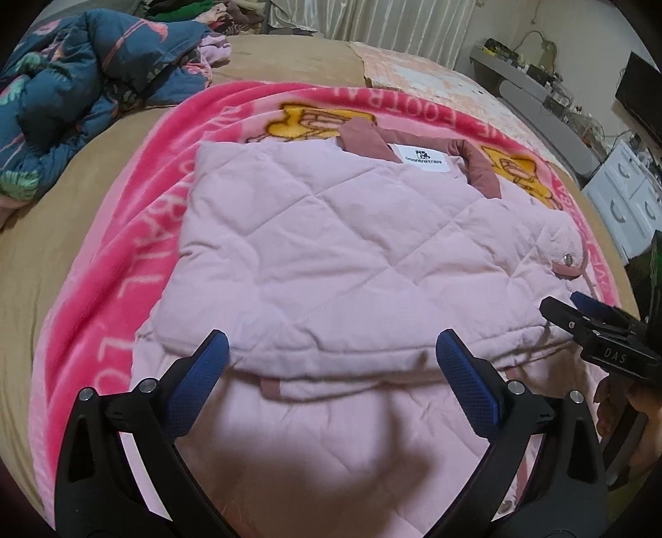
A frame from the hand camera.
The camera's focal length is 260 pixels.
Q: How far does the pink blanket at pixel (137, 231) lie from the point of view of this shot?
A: Close to 19.6 centimeters.
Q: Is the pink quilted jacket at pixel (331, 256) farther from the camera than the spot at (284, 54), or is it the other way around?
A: The farther one is the spot at (284, 54).
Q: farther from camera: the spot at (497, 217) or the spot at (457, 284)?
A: It's the spot at (497, 217).
